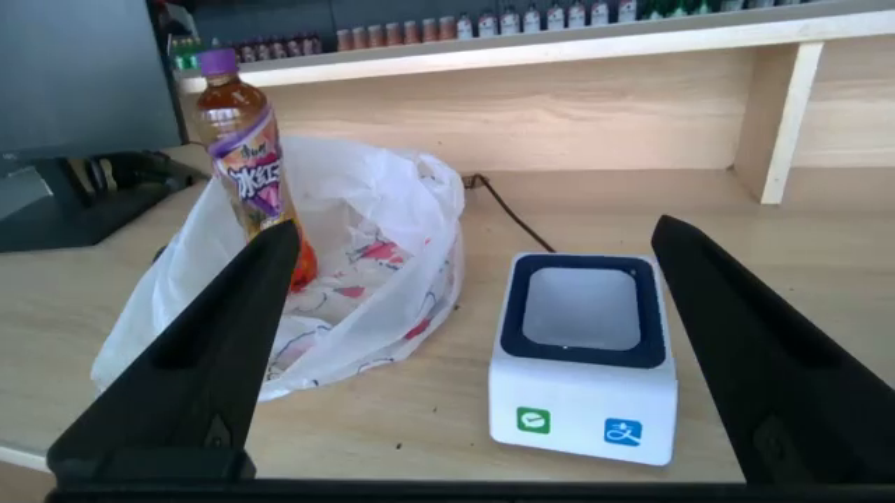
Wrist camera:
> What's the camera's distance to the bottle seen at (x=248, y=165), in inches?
15.5
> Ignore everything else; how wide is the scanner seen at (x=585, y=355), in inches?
3.8
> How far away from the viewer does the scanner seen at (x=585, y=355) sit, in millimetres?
257
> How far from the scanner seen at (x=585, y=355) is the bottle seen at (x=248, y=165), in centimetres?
31.2
